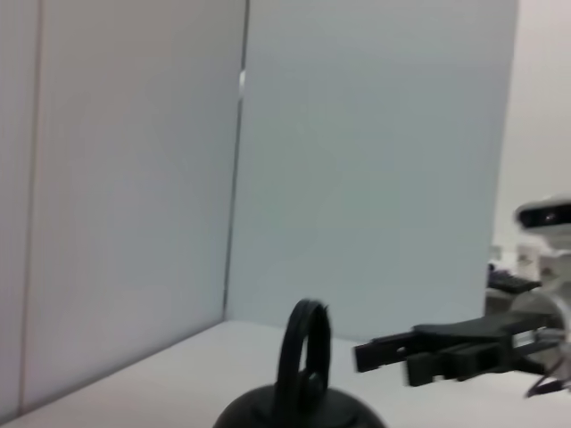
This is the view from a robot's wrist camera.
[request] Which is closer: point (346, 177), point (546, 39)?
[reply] point (346, 177)
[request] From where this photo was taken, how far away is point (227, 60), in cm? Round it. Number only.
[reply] 83
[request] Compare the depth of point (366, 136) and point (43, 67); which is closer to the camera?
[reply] point (43, 67)
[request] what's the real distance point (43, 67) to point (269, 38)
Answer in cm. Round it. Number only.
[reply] 44
